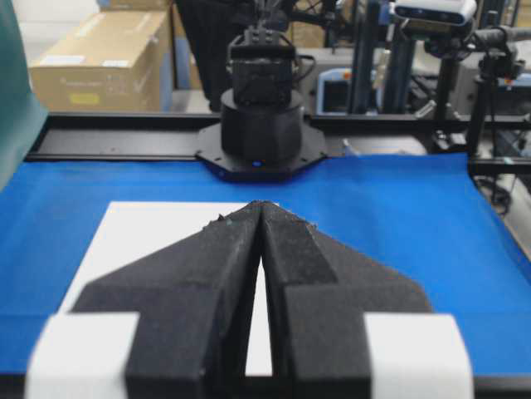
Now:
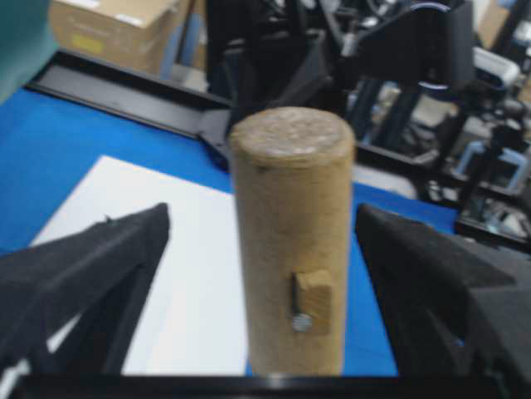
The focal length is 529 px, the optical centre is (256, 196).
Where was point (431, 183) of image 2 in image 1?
[438, 132]
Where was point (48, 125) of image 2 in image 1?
[55, 189]
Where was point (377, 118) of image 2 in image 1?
[378, 83]
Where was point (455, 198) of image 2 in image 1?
[463, 140]
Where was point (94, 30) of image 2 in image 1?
[87, 83]
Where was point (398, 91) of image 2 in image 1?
[389, 51]
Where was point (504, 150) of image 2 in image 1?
[498, 79]
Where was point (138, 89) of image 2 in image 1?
[131, 129]
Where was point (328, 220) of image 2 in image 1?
moved
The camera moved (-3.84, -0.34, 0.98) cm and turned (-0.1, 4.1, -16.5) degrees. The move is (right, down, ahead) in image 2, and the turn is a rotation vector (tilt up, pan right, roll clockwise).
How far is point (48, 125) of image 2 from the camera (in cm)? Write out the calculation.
Same point in image 1: (55, 189)
Lens distortion: small
With the camera's turn undone = (55, 189) rotated by (0.1, -4.1, 16.5) degrees = (22, 124)
Parallax in x = 22 − 48 = -26 px
Pixels from centre = 22 − 256 = -234 px
Depth = (focal length × move right − pixels from centre × move ahead) / parallax = (529 × (-3.84) − (-234) × 0.98) / (-26) = (-2031.36 − (-229.32)) / (-26) = -1802.04 / (-26) = 69.3 cm
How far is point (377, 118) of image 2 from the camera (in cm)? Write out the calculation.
Same point in image 1: (378, 83)
Lens distortion: small
With the camera's turn undone = (378, 83) rotated by (0.1, -4.1, 16.5) degrees = (366, 117)
Parallax in x = 366 − 377 = -11 px
Pixels from centre = 366 − 256 = 110 px
Depth = (focal length × move right − pixels from centre × move ahead) / parallax = (529 × (-3.84) − 110 × 0.98) / (-11) = (-2031.36 − 107.8) / (-11) = -2139.16 / (-11) = 194.5 cm
